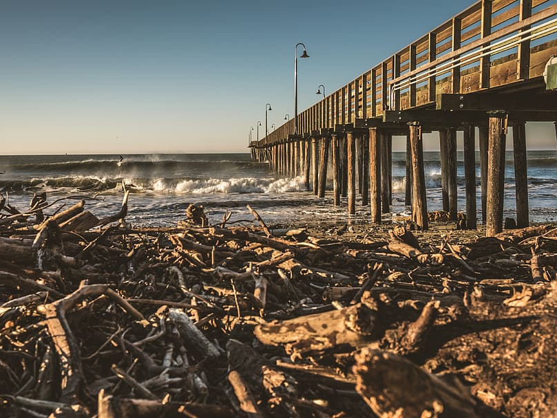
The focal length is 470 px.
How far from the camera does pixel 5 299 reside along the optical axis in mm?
3248

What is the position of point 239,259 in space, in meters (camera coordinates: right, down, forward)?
(-0.37, 0.48, 4.45)

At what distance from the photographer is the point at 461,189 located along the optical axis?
27452 mm

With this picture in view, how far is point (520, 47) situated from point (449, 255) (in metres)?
3.61

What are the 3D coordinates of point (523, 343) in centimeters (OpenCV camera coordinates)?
(110, 60, 212)

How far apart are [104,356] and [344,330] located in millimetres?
1351

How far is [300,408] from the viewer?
7.65ft

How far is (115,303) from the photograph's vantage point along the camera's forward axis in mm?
3102

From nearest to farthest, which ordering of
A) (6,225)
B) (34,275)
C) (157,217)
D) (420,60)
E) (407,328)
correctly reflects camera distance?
1. (407,328)
2. (34,275)
3. (6,225)
4. (420,60)
5. (157,217)

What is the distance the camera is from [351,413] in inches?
90.2

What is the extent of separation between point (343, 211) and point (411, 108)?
19.0ft

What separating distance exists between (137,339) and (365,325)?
4.75ft

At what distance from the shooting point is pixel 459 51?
795 cm

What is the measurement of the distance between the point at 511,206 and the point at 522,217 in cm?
740

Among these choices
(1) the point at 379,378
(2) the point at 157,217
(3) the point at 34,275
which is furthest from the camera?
(2) the point at 157,217

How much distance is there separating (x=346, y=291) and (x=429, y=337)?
1323mm

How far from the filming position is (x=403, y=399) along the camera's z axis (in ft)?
6.11

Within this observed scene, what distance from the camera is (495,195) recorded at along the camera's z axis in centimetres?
817

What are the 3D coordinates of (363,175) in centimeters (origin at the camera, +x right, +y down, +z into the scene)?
(274, -106, 1513)

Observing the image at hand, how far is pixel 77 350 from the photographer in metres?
2.47

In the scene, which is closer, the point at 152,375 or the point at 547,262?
the point at 152,375

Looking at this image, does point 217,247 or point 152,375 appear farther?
point 217,247

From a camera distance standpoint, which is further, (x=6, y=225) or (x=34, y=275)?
(x=6, y=225)
